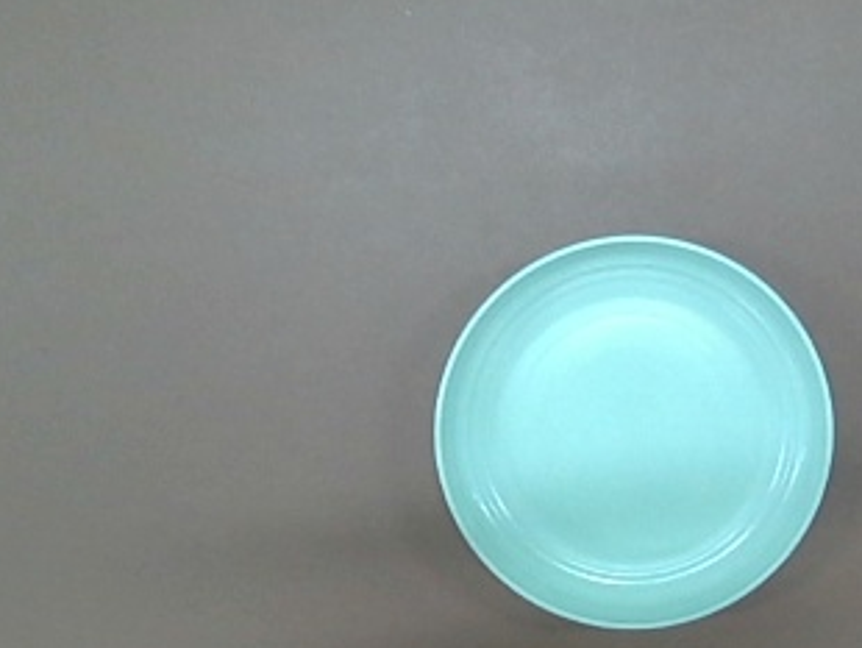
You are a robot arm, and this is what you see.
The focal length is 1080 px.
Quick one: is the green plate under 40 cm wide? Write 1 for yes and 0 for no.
1
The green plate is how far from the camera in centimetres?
~55.0 cm
